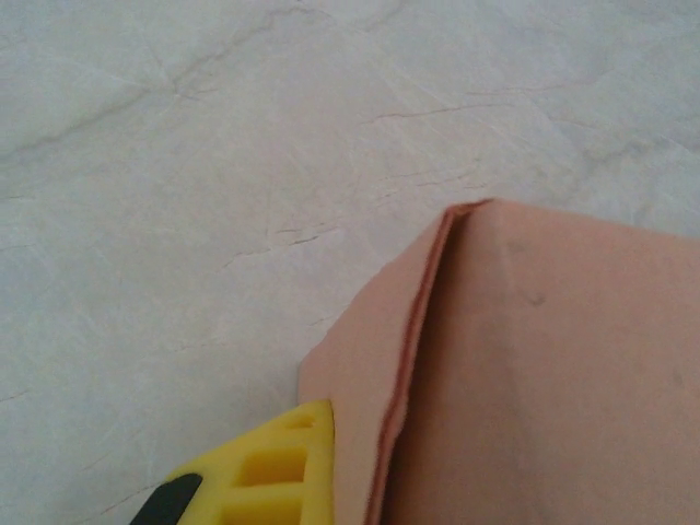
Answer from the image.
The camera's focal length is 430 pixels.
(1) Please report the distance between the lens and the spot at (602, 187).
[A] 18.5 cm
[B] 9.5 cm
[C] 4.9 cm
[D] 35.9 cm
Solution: A
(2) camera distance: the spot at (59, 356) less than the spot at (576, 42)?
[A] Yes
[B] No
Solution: A
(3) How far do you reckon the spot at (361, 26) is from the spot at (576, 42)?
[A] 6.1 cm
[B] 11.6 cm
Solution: B
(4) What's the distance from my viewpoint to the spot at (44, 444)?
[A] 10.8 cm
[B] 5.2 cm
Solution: A
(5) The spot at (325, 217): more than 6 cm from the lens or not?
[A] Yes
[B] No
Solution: A
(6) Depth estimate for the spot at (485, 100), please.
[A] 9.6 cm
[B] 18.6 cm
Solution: B
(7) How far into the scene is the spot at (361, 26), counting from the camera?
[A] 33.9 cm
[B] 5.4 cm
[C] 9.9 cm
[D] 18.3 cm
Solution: D
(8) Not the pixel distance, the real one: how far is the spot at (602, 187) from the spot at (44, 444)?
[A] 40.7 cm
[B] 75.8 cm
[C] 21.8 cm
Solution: C
